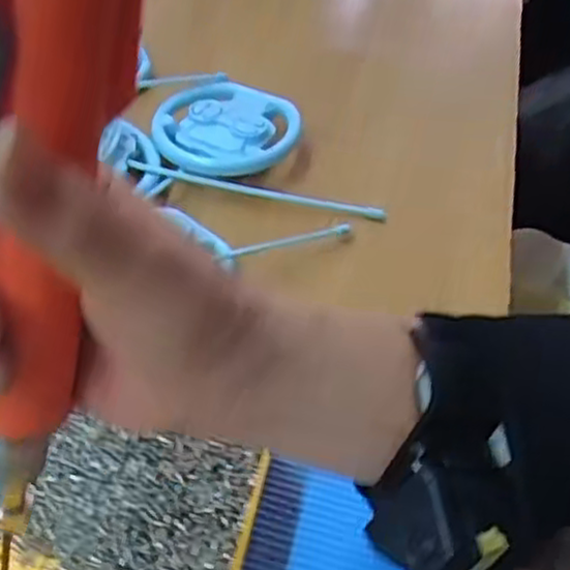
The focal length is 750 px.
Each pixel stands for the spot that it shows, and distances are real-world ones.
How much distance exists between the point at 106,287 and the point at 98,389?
49 millimetres

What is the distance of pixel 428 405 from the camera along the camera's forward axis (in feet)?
0.871

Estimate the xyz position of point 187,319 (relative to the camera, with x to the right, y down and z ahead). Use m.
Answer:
(-0.028, 0.010, 0.209)

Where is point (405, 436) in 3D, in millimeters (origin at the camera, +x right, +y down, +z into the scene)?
(41, 53, 266)

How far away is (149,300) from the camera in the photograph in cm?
19.7

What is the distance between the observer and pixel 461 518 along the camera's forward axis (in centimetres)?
23.8

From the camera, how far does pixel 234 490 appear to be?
1.046 ft

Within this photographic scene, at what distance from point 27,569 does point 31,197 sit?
215 millimetres

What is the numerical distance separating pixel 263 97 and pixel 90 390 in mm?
395

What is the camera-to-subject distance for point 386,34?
1084mm

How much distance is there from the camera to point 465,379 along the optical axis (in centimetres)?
28.1

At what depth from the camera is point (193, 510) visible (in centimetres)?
31.3

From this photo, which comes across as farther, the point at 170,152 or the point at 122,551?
the point at 170,152

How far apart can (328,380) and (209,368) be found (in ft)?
0.149

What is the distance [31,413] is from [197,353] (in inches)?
2.03

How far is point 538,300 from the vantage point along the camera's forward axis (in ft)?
2.471

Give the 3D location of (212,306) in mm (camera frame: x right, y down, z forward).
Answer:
(-21, 7, 215)

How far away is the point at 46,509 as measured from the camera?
1.042 ft

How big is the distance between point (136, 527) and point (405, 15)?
0.897 meters
